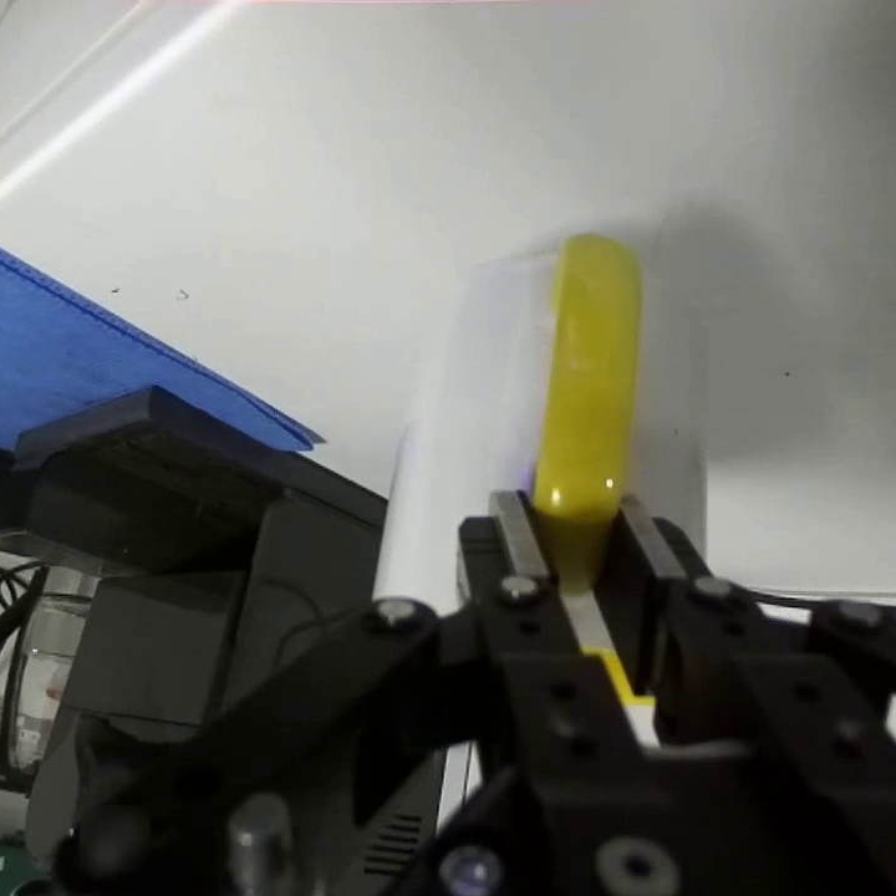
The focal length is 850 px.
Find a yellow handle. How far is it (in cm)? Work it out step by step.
Position in the image: (591, 373)
Endpoints: (545, 410), (633, 418)
Span in pixels = sqrt((633 - 545)^2 + (418 - 410)^2) = 88 px
Actual span ≈ 1.6 cm
Distance from the camera = focal length * actual span / span in pixels = 850 * 1.6 / 88 = 15.5 cm
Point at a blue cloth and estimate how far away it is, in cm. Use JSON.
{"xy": [51, 344], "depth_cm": 41.8}
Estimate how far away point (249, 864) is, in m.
0.084
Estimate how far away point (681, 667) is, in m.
0.122
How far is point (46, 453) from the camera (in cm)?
51.5
